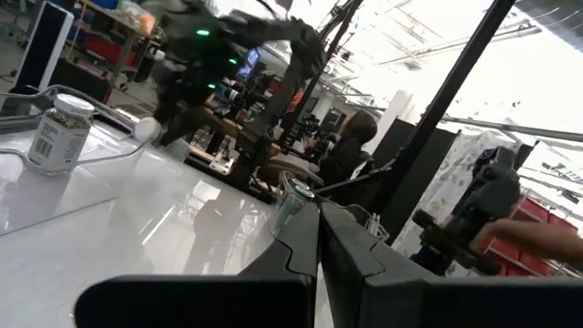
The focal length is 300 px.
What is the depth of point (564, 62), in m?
2.742
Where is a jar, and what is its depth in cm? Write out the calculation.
Pixel: (64, 128)
Edges: (47, 168), (76, 98)
Apparent size = √((76 − 47)² + (168 − 98)²) = 76 px
Real size ≈ 10.7 cm
Depth = focal length × real size ÷ apparent size = 300 × 10.7 ÷ 76 = 42.2 cm
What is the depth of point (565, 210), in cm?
347.6
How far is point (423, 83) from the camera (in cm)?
434.4
